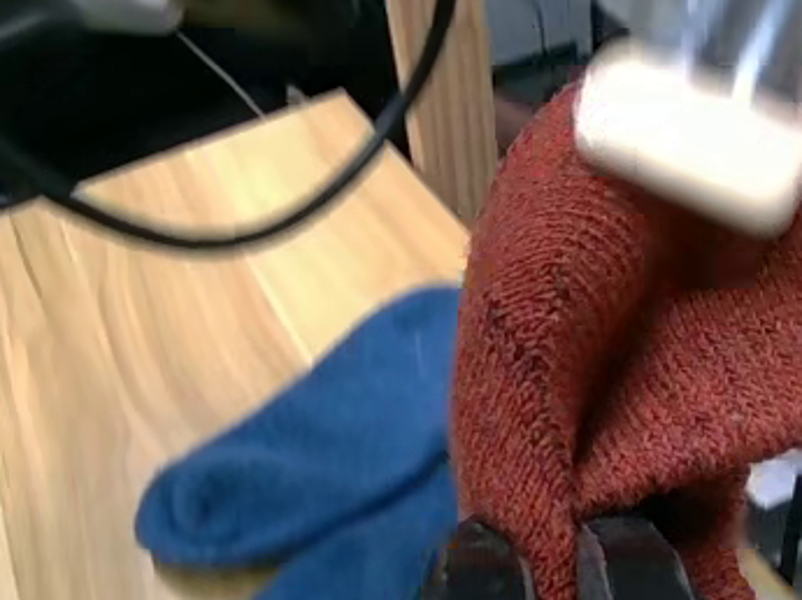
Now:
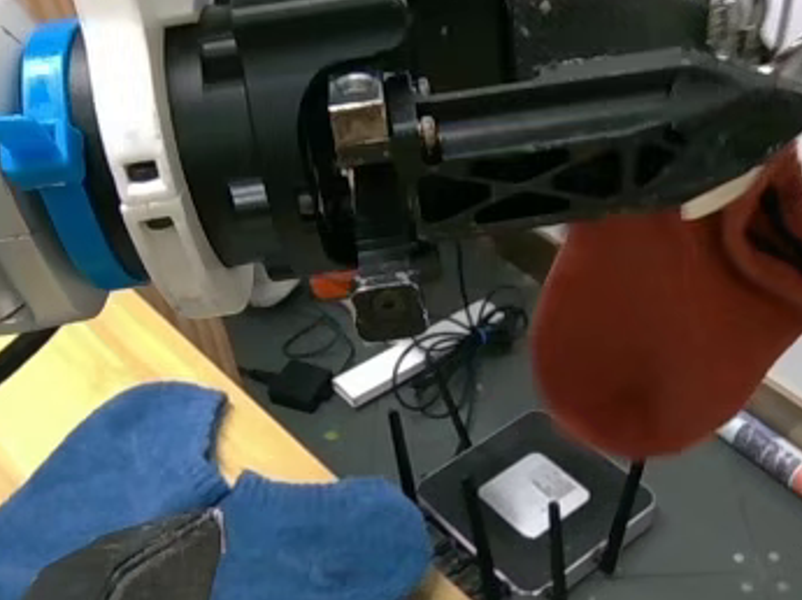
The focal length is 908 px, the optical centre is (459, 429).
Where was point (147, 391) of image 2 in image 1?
[434, 293]
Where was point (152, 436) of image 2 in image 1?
[436, 341]
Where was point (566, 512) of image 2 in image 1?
out of view
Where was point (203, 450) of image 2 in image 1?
hidden
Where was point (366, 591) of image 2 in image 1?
hidden
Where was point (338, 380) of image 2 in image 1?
hidden
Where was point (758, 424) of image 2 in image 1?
out of view
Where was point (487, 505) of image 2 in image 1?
hidden
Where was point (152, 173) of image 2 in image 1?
moved
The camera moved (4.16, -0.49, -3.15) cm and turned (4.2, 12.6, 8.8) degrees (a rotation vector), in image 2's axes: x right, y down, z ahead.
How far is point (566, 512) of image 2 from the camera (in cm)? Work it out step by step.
In image 1: out of view, so can't triangulate
Estimated depth ≈ 105.8 cm
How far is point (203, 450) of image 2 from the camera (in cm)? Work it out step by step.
In image 1: hidden, so can't triangulate
Estimated depth ≈ 39.0 cm
